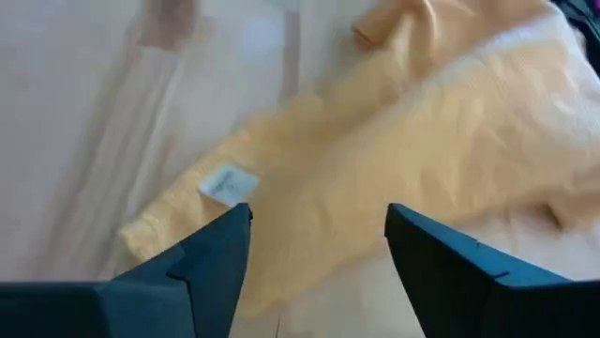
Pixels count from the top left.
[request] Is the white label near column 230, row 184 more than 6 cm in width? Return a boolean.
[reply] false
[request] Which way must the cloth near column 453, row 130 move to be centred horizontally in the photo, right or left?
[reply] left
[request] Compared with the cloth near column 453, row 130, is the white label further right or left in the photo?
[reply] left
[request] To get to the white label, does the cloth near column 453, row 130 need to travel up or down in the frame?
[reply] down
